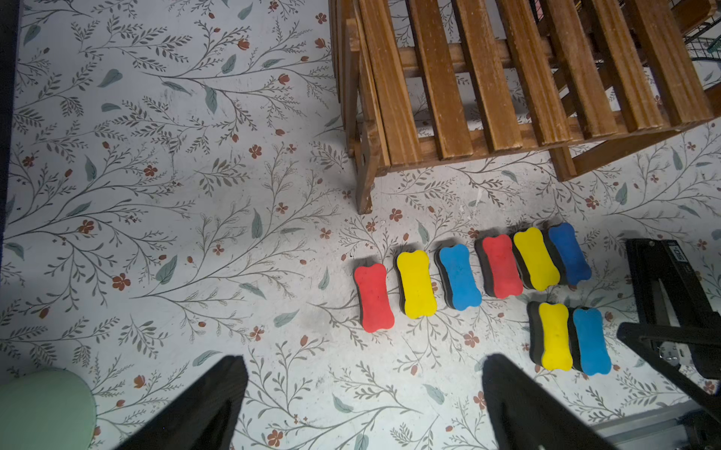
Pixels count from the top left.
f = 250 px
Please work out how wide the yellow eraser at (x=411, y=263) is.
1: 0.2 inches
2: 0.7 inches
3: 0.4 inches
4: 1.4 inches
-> 4: 1.4 inches
